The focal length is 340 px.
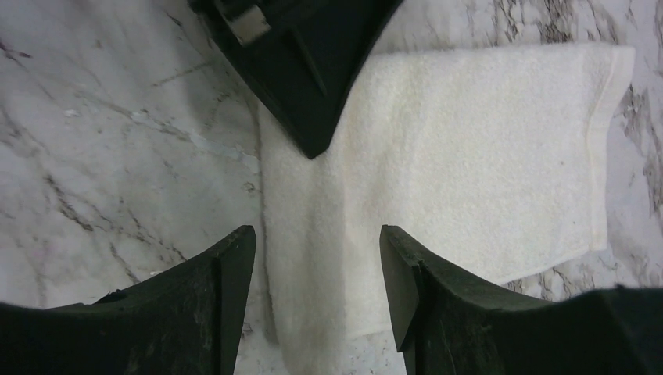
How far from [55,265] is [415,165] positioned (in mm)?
188

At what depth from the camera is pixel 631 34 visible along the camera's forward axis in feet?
0.912

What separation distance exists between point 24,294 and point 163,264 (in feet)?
0.189

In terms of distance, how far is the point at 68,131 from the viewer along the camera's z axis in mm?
152

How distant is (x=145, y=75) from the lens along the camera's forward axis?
16.0cm

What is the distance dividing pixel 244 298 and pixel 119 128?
0.102 meters

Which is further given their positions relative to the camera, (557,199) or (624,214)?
(624,214)

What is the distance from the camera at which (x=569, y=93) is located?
0.233m

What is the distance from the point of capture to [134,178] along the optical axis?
16.2 cm

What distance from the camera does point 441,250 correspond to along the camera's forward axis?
0.211 meters

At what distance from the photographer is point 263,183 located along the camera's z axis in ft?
0.601

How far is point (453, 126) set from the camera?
20.3 centimetres

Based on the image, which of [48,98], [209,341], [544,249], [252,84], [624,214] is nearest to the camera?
[209,341]

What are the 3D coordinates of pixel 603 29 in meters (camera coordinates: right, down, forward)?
(0.214, -0.128, 0.266)

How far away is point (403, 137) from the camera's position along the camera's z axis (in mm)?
192

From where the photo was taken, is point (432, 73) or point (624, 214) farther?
point (624, 214)

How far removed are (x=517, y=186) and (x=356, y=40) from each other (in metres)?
0.158

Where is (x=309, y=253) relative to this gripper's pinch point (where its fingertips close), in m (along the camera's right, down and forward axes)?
(-0.007, 0.018, 0.043)

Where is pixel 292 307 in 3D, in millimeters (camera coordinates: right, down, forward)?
(-23, 66, 189)

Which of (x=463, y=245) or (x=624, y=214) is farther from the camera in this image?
(x=624, y=214)

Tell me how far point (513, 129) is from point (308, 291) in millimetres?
166

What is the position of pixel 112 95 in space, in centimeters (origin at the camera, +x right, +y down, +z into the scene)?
(-10.3, -4.4, 15.6)

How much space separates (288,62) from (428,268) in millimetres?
89

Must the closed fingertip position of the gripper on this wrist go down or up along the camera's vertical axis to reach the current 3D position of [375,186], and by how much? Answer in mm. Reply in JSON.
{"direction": "up", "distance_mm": 20}

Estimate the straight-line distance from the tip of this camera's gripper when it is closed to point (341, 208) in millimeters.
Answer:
40

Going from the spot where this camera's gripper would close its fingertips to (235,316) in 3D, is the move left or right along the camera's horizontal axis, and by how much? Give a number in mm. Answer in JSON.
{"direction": "left", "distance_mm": 27}

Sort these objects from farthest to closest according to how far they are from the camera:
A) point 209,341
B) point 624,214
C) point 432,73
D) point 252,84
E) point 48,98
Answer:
point 624,214 → point 432,73 → point 48,98 → point 252,84 → point 209,341
